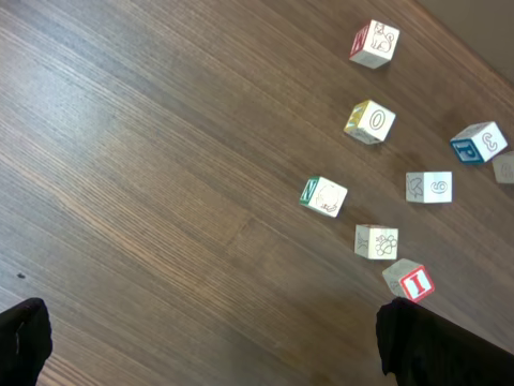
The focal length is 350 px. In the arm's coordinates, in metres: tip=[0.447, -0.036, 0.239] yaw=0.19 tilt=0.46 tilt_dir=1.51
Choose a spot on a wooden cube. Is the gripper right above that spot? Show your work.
Wooden cube: pixel (377, 36)
Spot straight below the gripper: (189, 224)
Gap right in the picture ≈ 0.175 m
Gap up in the picture ≈ 0.181 m
Picture right, in the arm's axes = (cos(yaw), sin(yaw)) = (cos(0.19), sin(0.19)) = (0.982, 0.189)
Picture up, in the arm's axes = (-sin(yaw), cos(yaw)) = (-0.189, 0.982)
Move = gap right * picture right + gap up * picture up = 0.175 * (0.982, 0.189) + 0.181 * (-0.189, 0.982) = (0.138, 0.211) m
New position = tip + move = (0.447, -0.036) + (0.138, 0.211) = (0.585, 0.175) m
Distance to move = sqrt(0.138^2 + 0.211^2) = 0.252 m
Lined up (within 0.02 m)? 0.252 >= 0.02, so no
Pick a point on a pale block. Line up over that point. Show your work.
Pale block: pixel (427, 183)
Spot straight below the gripper: (189, 224)
Gap right in the picture ≈ 0.232 m
Gap up in the picture ≈ 0.042 m
Picture right, in the arm's axes = (cos(yaw), sin(yaw)) = (cos(0.19), sin(0.19)) = (0.982, 0.189)
Picture up, in the arm's axes = (-sin(yaw), cos(yaw)) = (-0.189, 0.982)
Move = gap right * picture right + gap up * picture up = 0.232 * (0.982, 0.189) + 0.042 * (-0.189, 0.982) = (0.220, 0.085) m
New position = tip + move = (0.447, -0.036) + (0.220, 0.085) = (0.667, 0.049) m
Distance to move = sqrt(0.220^2 + 0.085^2) = 0.236 m
Lined up to begin with (within 0.02 m)? 0.236 >= 0.02, so no
